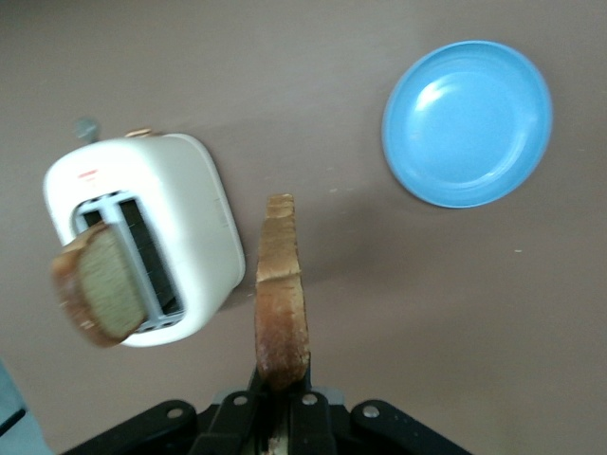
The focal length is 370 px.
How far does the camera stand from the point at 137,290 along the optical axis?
0.39 metres

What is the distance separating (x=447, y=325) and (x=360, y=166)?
26.8 centimetres

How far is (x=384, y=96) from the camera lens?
47.1 centimetres

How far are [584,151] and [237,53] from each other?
18.29 inches

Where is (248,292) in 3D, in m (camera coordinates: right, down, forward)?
(-0.088, 0.091, 0.552)

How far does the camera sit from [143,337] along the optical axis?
398mm

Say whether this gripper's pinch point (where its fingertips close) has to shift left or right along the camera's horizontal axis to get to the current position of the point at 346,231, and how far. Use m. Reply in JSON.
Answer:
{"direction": "right", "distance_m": 0.067}

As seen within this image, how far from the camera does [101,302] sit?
0.33 meters

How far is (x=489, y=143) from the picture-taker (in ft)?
1.54

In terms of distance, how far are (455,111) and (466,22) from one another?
105 mm

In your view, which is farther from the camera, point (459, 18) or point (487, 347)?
point (487, 347)

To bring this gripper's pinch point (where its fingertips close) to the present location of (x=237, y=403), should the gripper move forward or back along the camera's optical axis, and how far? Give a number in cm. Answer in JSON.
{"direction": "back", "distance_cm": 4.9}

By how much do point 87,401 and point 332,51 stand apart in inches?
26.69

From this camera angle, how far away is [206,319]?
1.308 ft

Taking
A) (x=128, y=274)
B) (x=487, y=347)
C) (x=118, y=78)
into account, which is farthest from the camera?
(x=487, y=347)

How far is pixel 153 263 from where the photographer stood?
0.40m

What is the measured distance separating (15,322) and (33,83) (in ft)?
1.24

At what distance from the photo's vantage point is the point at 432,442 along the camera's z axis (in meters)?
0.10

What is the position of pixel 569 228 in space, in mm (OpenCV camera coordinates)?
(357, -4, 495)

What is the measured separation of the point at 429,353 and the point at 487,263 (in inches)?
6.28

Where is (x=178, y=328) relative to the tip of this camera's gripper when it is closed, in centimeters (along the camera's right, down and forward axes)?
(-12.6, 4.1, 22.6)

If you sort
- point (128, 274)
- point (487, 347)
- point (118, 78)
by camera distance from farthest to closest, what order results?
point (487, 347), point (118, 78), point (128, 274)

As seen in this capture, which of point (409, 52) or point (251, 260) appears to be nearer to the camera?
point (409, 52)

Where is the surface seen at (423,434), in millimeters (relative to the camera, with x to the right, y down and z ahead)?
(32, 55, 99)

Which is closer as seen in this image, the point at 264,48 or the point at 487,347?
the point at 264,48

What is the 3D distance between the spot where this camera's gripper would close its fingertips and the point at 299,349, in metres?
0.05

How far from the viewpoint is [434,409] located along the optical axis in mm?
578
